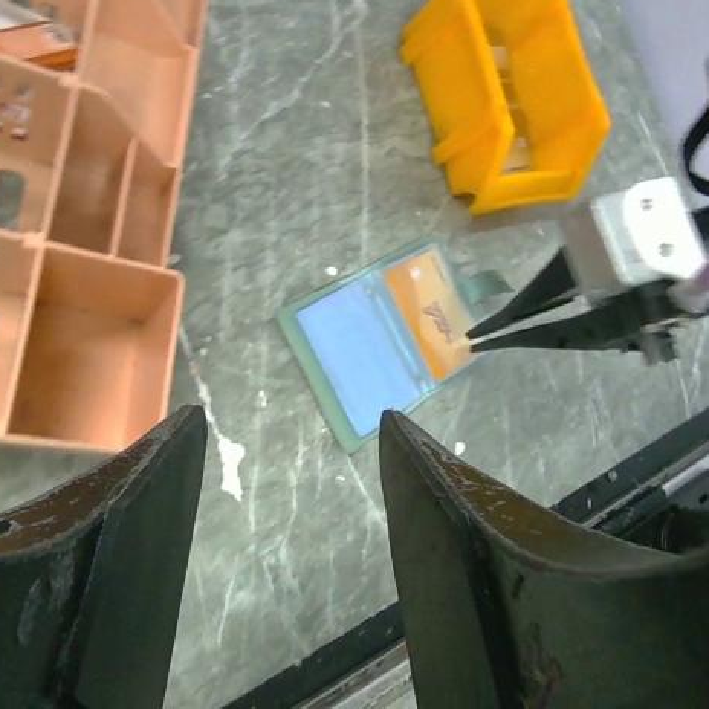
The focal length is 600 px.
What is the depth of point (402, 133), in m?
0.47
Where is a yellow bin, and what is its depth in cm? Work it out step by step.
Position in the image: (523, 106)
Endpoints: (428, 113), (586, 63)
Apparent span = √((586 − 428)² + (113 − 63)²) = 166 px
Real span ≈ 13.0 cm
Distance = focal length × real span / apparent span = 600 × 13.0 / 166 = 47.0 cm
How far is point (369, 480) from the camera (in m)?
0.40
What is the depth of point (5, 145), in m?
0.33
